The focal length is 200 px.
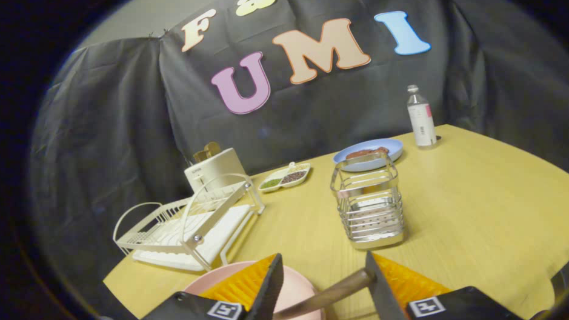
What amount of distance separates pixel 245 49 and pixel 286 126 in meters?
0.523

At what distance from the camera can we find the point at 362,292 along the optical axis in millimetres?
146

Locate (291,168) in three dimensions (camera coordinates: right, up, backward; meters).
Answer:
(0.024, -0.034, -0.685)

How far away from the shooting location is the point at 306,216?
0.358 metres

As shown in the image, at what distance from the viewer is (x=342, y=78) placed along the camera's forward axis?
0.755 metres

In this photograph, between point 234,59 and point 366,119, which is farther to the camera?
point 234,59

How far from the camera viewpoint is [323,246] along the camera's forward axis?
0.814ft

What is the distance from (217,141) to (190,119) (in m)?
0.243

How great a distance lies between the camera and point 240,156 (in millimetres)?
1015

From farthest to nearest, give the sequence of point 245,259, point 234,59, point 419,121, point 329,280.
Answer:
point 234,59
point 419,121
point 245,259
point 329,280

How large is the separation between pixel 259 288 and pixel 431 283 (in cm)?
9.8

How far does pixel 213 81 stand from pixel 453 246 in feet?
3.756

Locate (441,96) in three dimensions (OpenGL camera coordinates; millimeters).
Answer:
(618, 335, -591)

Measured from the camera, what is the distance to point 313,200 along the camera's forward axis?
41.3cm

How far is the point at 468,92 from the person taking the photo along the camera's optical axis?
0.527 metres

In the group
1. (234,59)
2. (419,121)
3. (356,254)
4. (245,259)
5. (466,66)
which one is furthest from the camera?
(234,59)

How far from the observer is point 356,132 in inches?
31.58

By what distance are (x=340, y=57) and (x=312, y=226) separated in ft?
2.569

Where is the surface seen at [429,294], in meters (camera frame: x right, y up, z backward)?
(0.068, -0.077, -0.056)

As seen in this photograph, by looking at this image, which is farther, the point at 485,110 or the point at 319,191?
the point at 485,110

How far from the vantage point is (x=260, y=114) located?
915 mm

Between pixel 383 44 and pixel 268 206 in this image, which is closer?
pixel 268 206

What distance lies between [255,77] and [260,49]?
17.5cm
